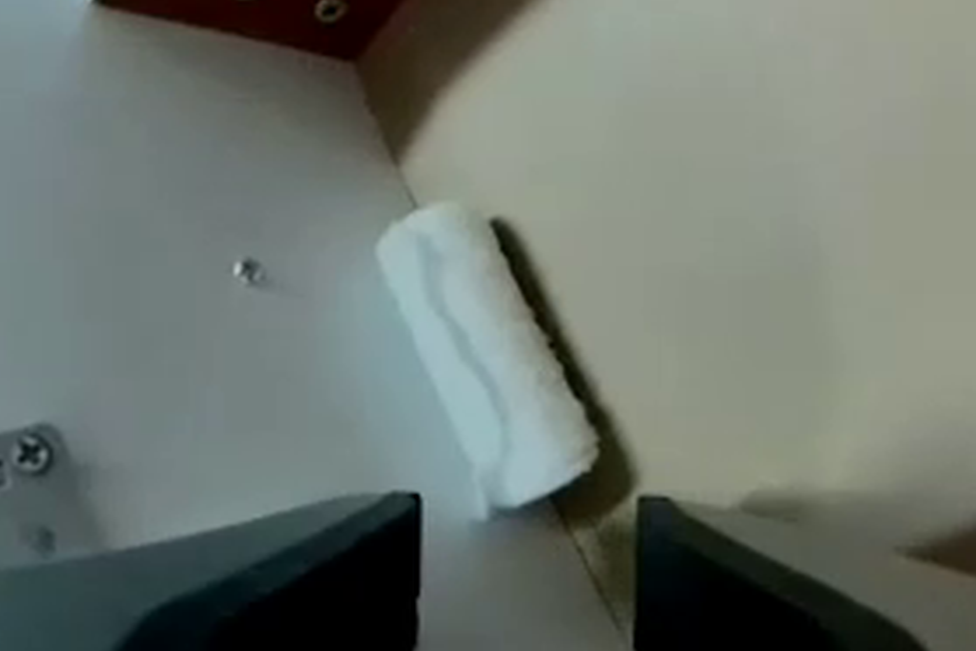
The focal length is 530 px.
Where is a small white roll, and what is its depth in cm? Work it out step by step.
Position in the image: (488, 358)
Edges: (424, 211), (551, 495)
Span in pixels = √((551 − 424)² + (495 − 211)²) = 311 px
Real span ≈ 8.1 cm
Depth = focal length × real span ÷ span in pixels = 530 × 8.1 ÷ 311 = 13.8 cm
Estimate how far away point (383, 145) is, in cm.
18.7
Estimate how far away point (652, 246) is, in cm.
13.5
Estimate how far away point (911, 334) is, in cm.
10.0
